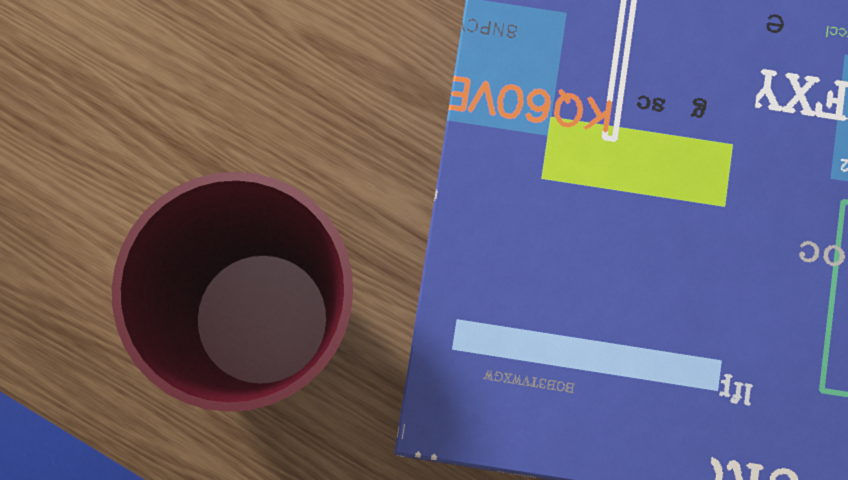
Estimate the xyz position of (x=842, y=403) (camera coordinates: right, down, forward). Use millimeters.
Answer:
(148, 58, 527)

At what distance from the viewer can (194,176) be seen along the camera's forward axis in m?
0.596

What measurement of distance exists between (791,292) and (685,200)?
0.164ft

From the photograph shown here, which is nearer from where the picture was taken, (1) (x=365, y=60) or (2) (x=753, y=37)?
(2) (x=753, y=37)

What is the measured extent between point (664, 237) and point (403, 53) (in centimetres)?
13.8

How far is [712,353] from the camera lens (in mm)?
530

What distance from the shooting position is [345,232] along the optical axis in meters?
0.592

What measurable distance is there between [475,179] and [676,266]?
0.258 ft

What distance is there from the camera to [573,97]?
0.545 m

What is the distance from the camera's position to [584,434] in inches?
20.70

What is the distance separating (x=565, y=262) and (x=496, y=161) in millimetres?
44

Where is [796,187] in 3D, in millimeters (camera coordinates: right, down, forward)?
(135, -19, 540)

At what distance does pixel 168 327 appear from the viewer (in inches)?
21.32

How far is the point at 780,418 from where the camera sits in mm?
527

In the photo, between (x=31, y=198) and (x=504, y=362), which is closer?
(x=504, y=362)

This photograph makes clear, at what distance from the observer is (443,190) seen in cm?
54.0
